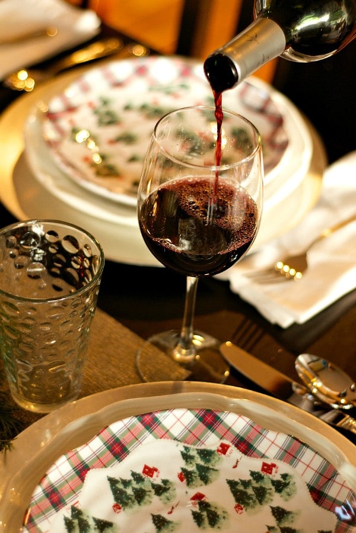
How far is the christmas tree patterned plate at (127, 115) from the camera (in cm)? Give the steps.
Endpoints: (43, 140), (285, 106)
True size ≈ 24.0 cm
Size in pixels = √((285 - 43)² + (140 - 106)²) = 244 px
Focal length ≈ 1150 px
Distance from the camera = focal length · true size / size in pixels = 1150 · 24.0 / 244 = 113.1 cm
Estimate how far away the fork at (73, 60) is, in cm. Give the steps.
Endpoints: (3, 85), (139, 43)
True size ≈ 15.3 cm
Size in pixels = √((139 - 3)² + (85 - 43)²) = 142 px
Distance from the camera = focal length · true size / size in pixels = 1150 · 15.3 / 142 = 123.9 cm
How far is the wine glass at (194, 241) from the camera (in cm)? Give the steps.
Endpoints: (211, 107), (164, 366)
True size ≈ 19.7 cm
Size in pixels = √((211 - 164)² + (366 - 107)²) = 263 px
Distance from the camera = focal length · true size / size in pixels = 1150 · 19.7 / 263 = 86.1 cm
